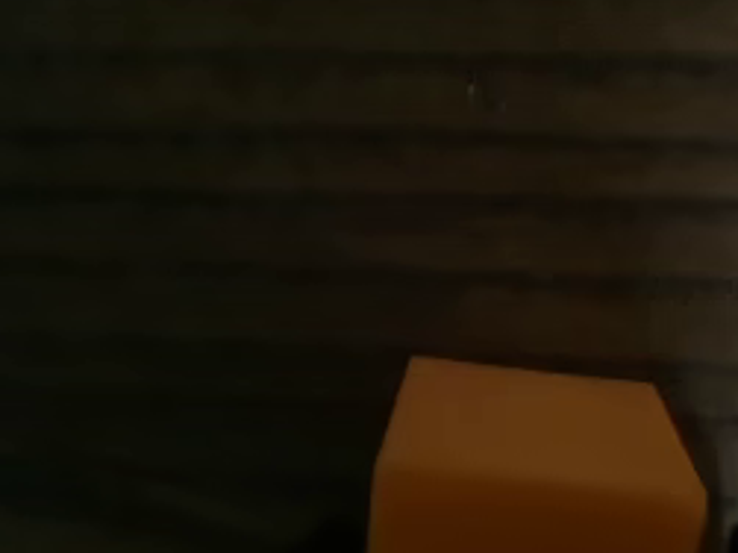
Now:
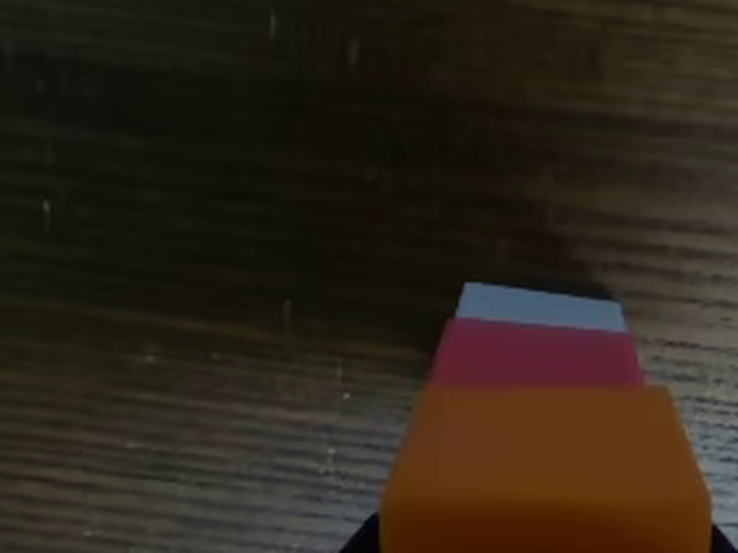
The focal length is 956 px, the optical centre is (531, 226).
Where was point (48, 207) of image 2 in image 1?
out of view
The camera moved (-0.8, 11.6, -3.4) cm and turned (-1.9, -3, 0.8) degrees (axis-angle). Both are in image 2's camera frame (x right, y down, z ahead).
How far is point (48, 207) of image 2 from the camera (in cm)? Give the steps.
Same point in image 1: out of view, so can't triangulate
Depth: about 15.6 cm
